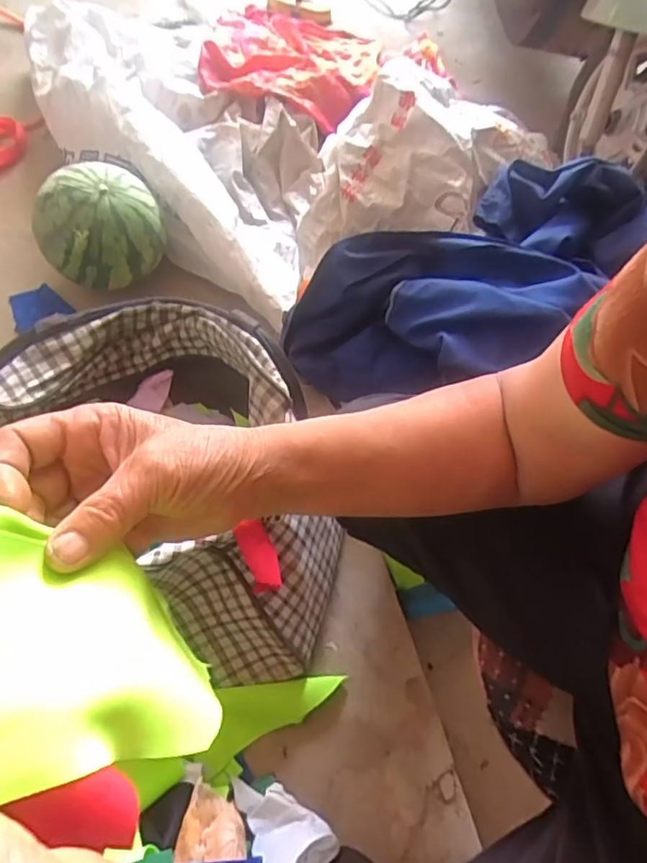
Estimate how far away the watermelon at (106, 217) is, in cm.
79.8
